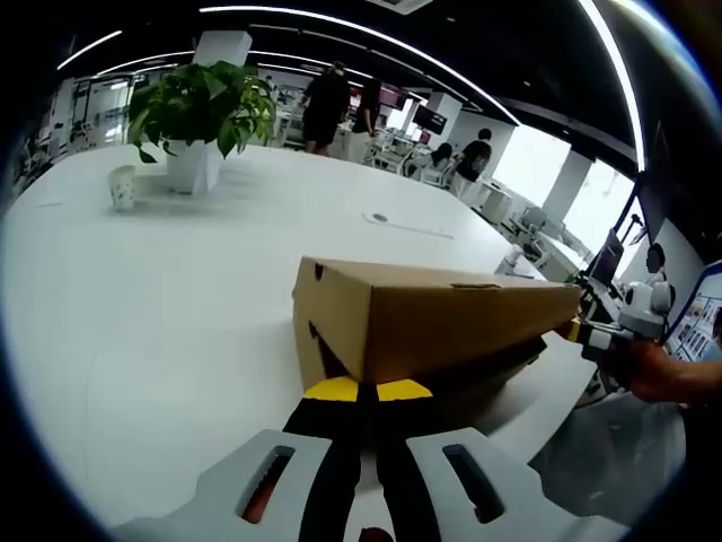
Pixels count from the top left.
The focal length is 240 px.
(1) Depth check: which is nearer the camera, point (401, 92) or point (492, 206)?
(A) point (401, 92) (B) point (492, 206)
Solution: A
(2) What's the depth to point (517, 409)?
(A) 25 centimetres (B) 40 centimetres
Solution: A
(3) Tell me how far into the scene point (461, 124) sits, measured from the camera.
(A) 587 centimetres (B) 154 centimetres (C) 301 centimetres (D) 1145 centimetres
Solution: A
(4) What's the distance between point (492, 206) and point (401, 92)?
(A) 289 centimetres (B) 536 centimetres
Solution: A
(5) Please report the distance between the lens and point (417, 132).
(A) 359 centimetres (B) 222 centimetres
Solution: A
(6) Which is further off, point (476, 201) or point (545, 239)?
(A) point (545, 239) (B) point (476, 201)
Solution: B
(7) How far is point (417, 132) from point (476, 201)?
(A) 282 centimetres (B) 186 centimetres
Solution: B
